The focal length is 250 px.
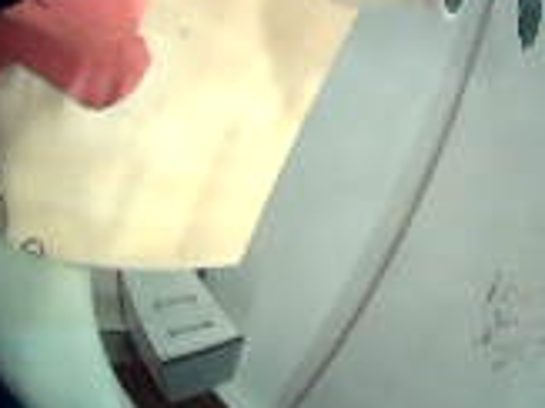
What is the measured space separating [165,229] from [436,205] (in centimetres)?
69.2

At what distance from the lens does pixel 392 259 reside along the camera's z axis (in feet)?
2.60

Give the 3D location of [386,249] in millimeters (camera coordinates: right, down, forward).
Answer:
(356, 167, 803)

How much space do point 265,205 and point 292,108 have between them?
2.518 ft

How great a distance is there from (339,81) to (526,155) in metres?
0.73

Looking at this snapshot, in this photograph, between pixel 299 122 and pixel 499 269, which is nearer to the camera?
pixel 299 122

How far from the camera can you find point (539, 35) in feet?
1.14

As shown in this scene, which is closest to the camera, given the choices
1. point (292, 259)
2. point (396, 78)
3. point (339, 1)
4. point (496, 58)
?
point (339, 1)

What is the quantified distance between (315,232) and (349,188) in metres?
0.22

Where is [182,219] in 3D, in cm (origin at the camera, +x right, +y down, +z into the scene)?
(-14.0, 2.9, 41.5)

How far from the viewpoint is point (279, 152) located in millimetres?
460

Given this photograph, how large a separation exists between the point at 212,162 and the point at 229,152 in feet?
0.10

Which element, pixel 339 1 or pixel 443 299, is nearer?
pixel 339 1

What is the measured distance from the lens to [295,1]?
11.65 inches

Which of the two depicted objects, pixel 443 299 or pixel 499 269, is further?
pixel 443 299

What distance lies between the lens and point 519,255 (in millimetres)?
509

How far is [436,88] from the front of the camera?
24.79 inches

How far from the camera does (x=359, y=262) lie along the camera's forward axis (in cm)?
87.2

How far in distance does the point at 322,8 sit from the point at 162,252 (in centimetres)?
48.2

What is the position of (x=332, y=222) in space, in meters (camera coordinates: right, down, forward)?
(0.212, 0.072, 0.934)

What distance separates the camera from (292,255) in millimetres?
1074

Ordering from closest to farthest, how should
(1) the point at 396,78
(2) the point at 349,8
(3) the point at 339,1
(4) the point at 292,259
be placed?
(3) the point at 339,1, (2) the point at 349,8, (1) the point at 396,78, (4) the point at 292,259

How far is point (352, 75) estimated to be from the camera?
83.4 cm
